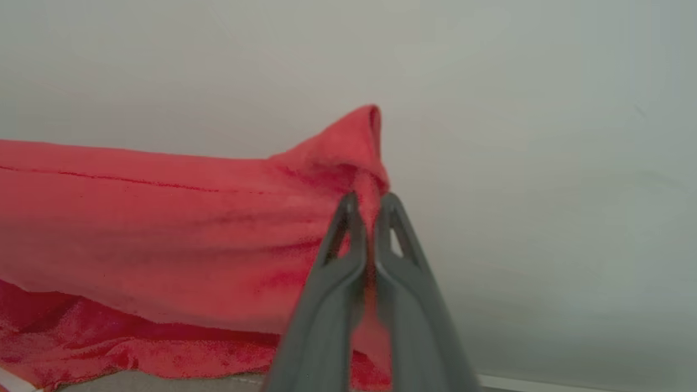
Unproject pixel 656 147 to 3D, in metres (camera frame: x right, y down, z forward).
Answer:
(0.204, -0.032, 0.258)

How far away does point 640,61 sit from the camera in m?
0.22

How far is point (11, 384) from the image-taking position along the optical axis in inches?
10.40

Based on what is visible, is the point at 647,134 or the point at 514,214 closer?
the point at 647,134

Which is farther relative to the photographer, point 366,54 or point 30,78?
point 30,78

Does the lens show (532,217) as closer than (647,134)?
No

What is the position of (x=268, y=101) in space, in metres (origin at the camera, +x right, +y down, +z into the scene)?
(-0.055, -0.066, 0.282)

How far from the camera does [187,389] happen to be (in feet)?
0.88

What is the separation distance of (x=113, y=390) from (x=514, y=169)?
307 mm

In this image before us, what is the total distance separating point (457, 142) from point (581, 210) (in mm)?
115

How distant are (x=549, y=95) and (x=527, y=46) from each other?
36mm

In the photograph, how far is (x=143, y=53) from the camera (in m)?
0.27

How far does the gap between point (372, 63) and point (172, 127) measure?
0.16 m

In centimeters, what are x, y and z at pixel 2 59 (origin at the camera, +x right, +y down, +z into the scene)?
(-25.3, -10.0, 29.5)

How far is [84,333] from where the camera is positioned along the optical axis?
27.8 centimetres

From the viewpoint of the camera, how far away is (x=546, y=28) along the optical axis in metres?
0.22

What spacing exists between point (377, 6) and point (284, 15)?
0.06m

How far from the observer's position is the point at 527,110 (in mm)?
256

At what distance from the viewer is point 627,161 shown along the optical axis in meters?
0.27

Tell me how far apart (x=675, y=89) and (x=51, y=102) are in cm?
43.3

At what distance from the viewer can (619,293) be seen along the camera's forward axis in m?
0.36
